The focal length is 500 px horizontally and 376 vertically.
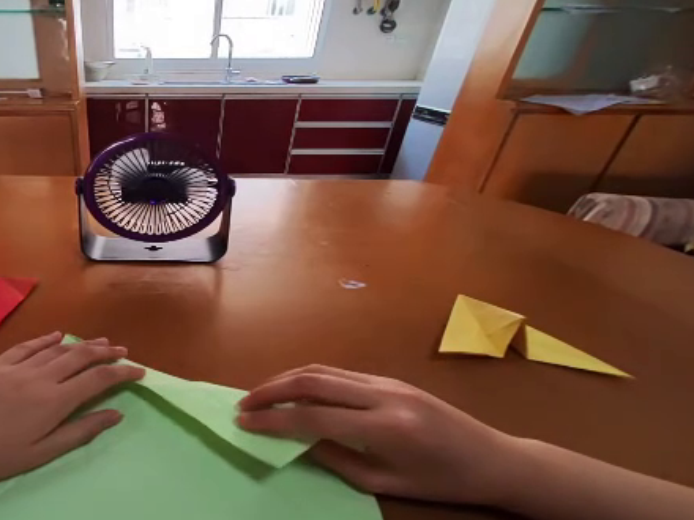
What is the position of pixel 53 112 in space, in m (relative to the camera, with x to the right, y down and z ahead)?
(-0.901, -0.648, 1.420)

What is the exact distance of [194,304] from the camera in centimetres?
45.2

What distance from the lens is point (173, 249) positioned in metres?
0.545

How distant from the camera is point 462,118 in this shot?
2239mm

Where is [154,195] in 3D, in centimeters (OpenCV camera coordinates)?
(-18.9, -9.0, 49.0)

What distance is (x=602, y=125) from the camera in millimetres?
2189

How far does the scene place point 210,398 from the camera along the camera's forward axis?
303 millimetres

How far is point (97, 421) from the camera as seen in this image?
0.266m

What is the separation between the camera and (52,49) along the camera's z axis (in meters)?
1.601

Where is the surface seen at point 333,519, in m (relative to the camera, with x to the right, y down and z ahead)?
(-0.007, 0.166, 0.257)

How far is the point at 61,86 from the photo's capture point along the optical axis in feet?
5.437

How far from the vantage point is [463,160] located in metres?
2.225
